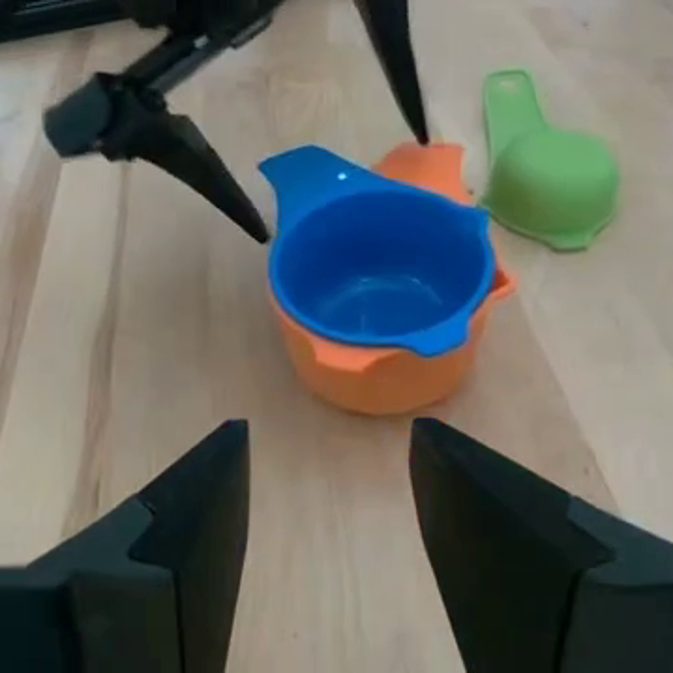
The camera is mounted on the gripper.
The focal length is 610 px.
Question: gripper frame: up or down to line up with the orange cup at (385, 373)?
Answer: Go down.

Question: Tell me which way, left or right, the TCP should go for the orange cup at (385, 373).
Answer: Easy: right.

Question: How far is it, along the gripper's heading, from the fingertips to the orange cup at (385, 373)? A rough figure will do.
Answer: Approximately 3 inches.

